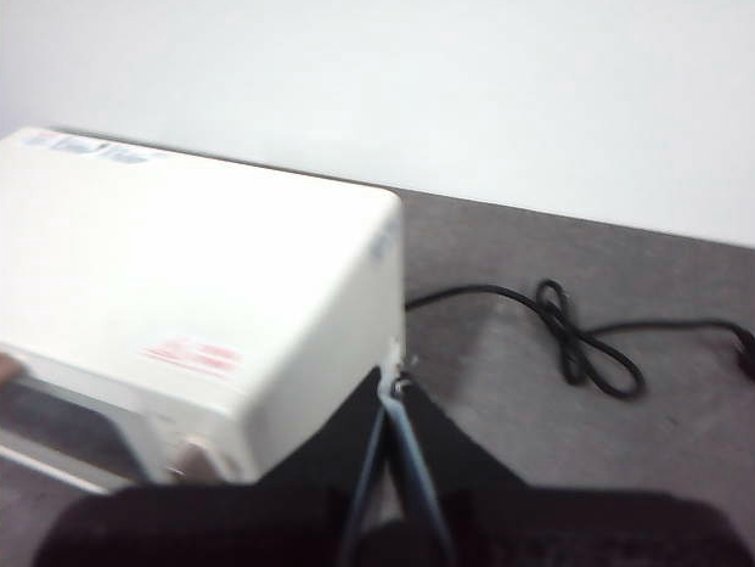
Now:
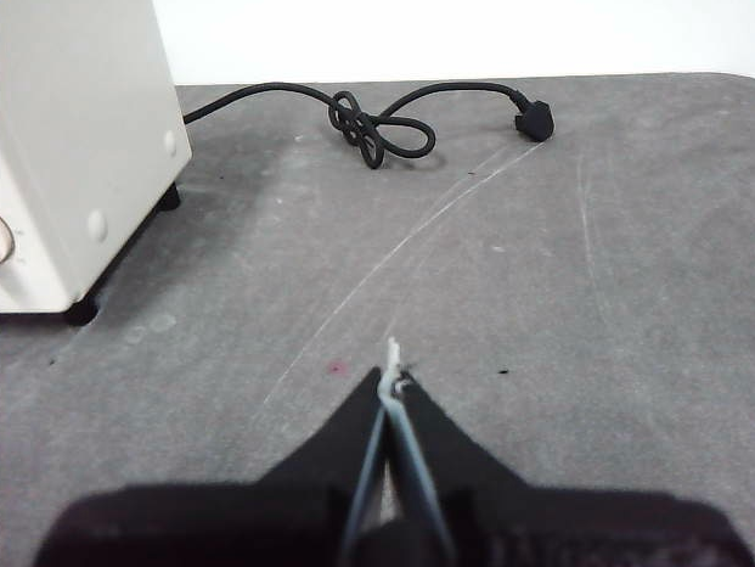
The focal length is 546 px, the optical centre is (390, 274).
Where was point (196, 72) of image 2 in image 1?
[412, 184]
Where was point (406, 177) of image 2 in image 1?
[603, 408]
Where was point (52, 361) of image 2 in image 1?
out of view
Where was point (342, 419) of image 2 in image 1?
on the gripper
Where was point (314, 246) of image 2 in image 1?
hidden
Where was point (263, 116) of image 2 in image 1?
[468, 263]
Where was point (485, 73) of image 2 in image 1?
[715, 234]
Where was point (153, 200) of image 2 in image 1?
hidden
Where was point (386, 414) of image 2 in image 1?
on the gripper
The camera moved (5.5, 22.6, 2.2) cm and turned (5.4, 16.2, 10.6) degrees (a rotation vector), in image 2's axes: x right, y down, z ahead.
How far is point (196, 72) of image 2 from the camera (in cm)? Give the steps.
Match in image 1: (412, 184)
Lens distortion: small
Without the rotation = (412, 184) rotated by (-5.4, -16.2, -10.6) degrees = (244, 246)
Shift in y = 246 − 72 = 174 px
Pixels from centre = 246 − 274 = -28 px
Depth = (focal length × move down − pixels from centre × move ahead) / shift = (546 × 22.6 − (-28) × 2.2) / 174 = (12339.6 − (-61.6)) / 174 = 12401.2 / 174 = 71.3 cm
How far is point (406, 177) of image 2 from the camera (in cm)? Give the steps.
Match in image 1: (603, 408)
Lens distortion: small
Without the rotation = (603, 408) rotated by (-5.4, -16.2, -10.6) degrees = (467, 426)
Shift in y = 426 − 177 = 249 px
Pixels from centre = 426 − 274 = 152 px
Depth = (focal length × move down − pixels from centre × move ahead) / shift = (546 × 22.6 − 152 × 2.2) / 249 = (12339.6 − 334.4) / 249 = 12005.2 / 249 = 48.2 cm
